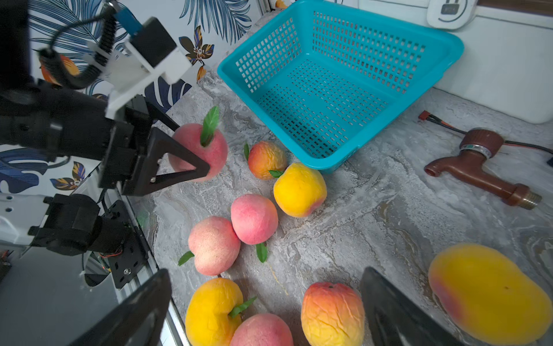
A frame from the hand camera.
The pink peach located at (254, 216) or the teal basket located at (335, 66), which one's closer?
The pink peach is nearer.
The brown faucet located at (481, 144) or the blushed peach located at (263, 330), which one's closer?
The blushed peach is nearer.
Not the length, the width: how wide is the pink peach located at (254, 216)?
My estimate is 6.9 centimeters.
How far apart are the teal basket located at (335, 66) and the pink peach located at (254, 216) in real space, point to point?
I get 37.8 centimeters.
